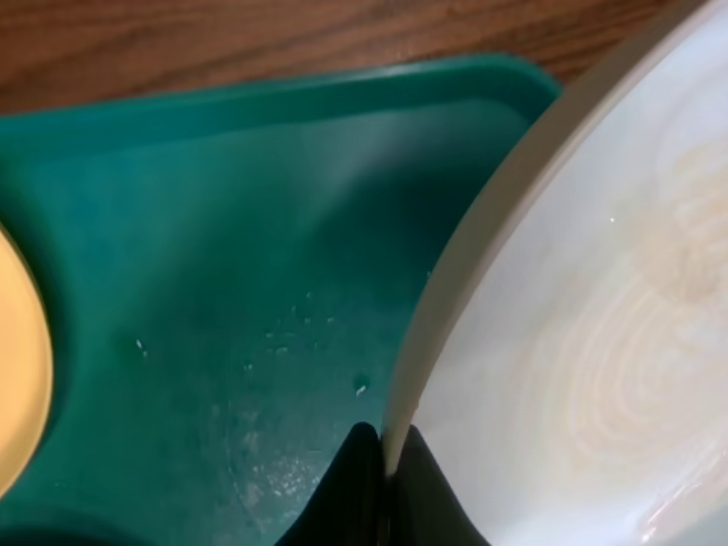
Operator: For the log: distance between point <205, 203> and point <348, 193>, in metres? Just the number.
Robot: 0.060
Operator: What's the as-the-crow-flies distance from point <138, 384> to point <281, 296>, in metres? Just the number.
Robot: 0.073
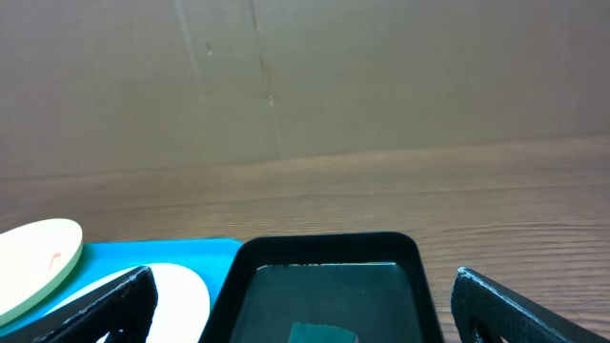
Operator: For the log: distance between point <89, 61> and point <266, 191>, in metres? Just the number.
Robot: 0.463
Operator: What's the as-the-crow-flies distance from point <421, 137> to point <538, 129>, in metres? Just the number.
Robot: 0.208
